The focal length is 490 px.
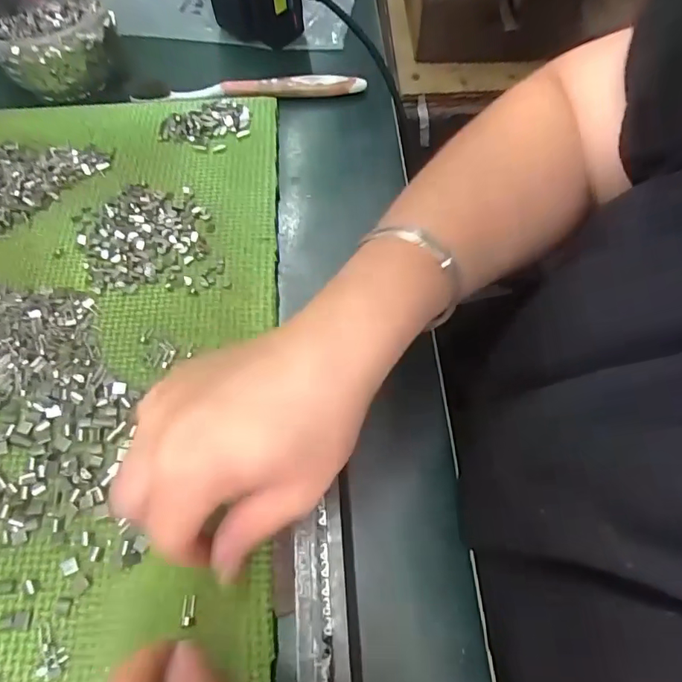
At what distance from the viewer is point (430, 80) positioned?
0.419m

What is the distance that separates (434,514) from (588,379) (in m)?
0.112

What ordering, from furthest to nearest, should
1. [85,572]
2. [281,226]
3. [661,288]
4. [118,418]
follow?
[281,226] → [118,418] → [85,572] → [661,288]

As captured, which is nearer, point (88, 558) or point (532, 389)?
point (532, 389)

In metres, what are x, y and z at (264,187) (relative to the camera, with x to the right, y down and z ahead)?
(-0.053, -0.107, 0.339)

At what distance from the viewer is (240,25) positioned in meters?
0.416

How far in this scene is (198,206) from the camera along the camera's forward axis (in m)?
0.326

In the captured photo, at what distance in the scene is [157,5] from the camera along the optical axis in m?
0.461

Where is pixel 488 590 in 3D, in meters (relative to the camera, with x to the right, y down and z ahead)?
(0.054, 0.091, 0.179)

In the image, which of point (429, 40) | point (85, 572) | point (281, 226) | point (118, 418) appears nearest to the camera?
point (85, 572)

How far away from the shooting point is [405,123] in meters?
0.424

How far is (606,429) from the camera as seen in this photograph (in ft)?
0.511

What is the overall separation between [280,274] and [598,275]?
0.188 metres

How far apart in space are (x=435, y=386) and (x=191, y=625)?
158 mm

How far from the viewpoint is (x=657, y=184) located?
0.672ft

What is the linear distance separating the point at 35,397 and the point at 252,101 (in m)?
0.268

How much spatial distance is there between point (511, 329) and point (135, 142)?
307 mm

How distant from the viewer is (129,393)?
0.870 ft

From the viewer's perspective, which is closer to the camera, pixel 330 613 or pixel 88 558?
pixel 330 613

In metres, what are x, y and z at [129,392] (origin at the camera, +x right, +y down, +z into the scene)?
(-0.115, 0.028, 0.266)

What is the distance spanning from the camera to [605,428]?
156 mm

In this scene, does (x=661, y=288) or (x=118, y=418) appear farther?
(x=118, y=418)
